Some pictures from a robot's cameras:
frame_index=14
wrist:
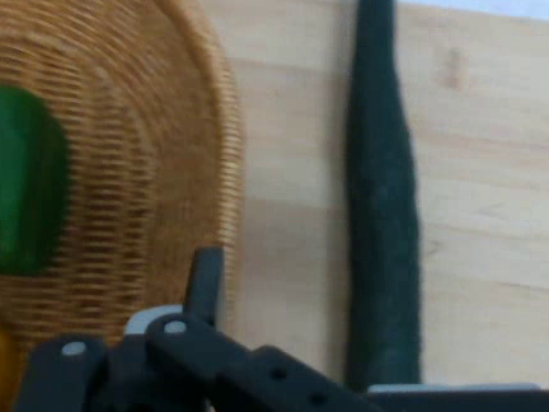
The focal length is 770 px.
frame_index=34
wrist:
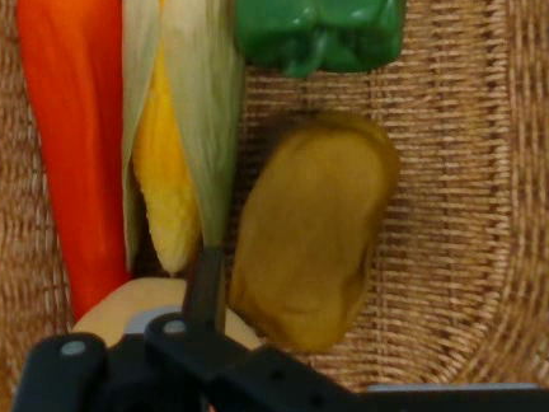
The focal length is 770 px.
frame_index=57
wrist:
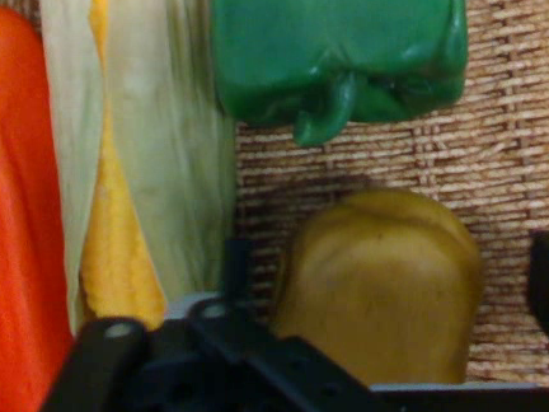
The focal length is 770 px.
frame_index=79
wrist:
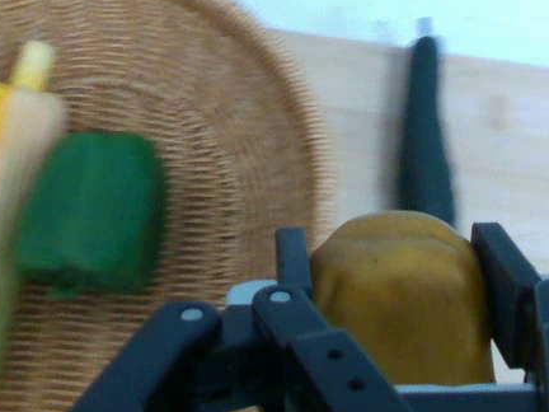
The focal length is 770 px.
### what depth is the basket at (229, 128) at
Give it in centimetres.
43.4 cm

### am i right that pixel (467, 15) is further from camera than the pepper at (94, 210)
yes

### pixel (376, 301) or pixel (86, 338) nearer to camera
pixel (376, 301)

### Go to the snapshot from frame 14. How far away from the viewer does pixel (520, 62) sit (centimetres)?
40.2 cm

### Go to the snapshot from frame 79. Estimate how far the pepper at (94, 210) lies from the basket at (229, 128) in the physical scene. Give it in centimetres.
9.9 cm

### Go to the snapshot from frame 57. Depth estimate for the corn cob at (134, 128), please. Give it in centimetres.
19.6 cm

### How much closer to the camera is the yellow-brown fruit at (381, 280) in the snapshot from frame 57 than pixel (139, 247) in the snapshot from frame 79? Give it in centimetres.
18.6 cm

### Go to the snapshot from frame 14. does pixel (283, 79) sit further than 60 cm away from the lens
no

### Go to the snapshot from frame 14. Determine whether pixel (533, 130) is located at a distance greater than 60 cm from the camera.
no

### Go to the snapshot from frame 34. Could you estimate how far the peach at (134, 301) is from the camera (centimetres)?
29.4 cm

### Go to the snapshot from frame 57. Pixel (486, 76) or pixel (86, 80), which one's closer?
pixel (86, 80)

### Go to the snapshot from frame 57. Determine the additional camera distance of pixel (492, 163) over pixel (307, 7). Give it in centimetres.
5.3 cm

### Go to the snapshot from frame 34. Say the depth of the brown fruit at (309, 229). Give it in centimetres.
28.3 cm

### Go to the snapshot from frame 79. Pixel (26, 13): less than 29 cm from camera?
no

